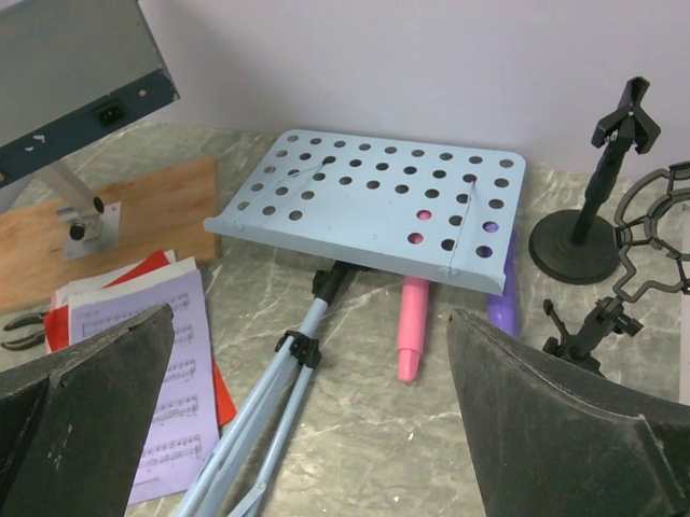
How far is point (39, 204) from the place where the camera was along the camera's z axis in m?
0.847

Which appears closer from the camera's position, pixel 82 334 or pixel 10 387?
pixel 10 387

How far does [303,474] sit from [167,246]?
0.409 meters

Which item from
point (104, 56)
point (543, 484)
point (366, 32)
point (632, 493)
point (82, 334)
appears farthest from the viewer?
point (82, 334)

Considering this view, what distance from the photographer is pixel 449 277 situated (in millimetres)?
544

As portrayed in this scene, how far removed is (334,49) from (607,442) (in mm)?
676

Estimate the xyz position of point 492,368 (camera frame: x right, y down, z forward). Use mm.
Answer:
(33, 25, 108)

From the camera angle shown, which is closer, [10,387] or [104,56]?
[10,387]

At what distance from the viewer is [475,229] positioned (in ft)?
1.973

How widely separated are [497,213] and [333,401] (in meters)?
0.318

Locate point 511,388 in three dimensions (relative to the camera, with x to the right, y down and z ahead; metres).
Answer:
(0.034, 0.026, 0.097)

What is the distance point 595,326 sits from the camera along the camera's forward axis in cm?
39.4

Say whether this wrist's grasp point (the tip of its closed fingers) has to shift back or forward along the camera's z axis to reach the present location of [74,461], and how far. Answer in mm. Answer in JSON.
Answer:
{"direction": "back", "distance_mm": 60}

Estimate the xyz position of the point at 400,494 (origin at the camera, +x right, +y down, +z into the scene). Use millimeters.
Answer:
(60, 257, 509)

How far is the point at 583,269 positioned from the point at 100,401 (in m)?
0.605

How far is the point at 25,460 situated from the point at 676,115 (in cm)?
69.7

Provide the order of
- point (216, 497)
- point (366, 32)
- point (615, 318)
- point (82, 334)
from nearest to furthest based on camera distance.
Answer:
1. point (615, 318)
2. point (216, 497)
3. point (366, 32)
4. point (82, 334)

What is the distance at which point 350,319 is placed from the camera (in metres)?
0.628

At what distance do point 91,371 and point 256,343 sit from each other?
0.552 metres

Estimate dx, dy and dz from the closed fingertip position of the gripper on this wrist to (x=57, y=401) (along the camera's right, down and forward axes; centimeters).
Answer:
(-4.0, 0.8, -6.6)

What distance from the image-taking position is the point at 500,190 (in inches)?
25.33

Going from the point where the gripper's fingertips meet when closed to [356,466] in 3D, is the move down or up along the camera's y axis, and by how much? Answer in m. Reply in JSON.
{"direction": "down", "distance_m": 0.219}

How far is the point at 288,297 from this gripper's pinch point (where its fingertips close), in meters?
0.520

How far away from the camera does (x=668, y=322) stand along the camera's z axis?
55.7cm

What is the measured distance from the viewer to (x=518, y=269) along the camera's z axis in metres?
0.623

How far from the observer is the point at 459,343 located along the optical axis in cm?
13.4

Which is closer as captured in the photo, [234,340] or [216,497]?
[216,497]
